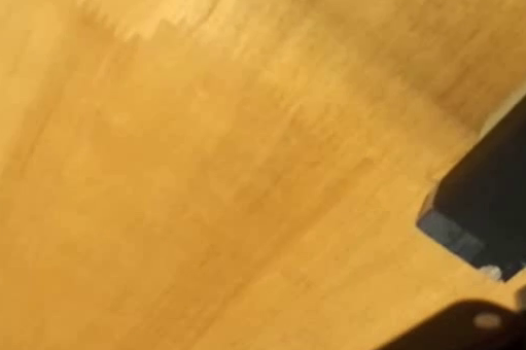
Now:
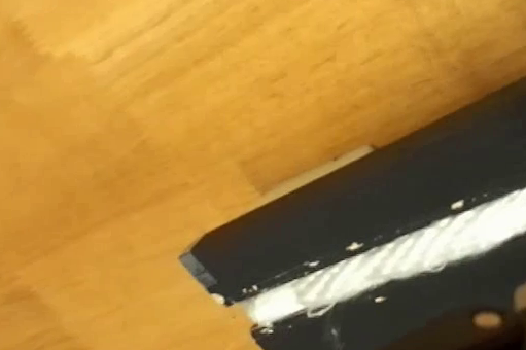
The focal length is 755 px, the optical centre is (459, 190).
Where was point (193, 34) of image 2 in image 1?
out of view
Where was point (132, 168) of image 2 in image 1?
[286, 165]
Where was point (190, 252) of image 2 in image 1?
[436, 215]
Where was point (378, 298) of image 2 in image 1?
out of view
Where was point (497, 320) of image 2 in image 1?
on the gripper
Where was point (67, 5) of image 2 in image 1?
out of view
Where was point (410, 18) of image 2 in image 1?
out of view
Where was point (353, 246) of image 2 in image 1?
out of view
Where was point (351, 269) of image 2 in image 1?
out of view
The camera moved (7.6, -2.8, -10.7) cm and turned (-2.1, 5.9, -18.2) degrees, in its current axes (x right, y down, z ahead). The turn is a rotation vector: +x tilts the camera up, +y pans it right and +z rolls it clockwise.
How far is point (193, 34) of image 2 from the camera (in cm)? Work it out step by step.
Same point in image 1: out of view, so can't triangulate
Depth by eye ≈ 29.7 cm
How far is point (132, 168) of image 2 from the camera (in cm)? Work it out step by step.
Same point in image 1: (286, 165)
Lens distortion: small
Without the rotation = (286, 165) rotated by (2.1, -5.9, 18.2) degrees = (224, 70)
Disparity in y = 70 - 168 = -98 px
Pixels from centre = 70 - 190 = -120 px
Depth = (focal length * move down - pixels from centre * move ahead) / disparity = (755 * (-2.8) - (-120) * (-10.7)) / (-98) = (-2114 - 1284) / (-98) = -3398 / (-98) = 34.7 cm
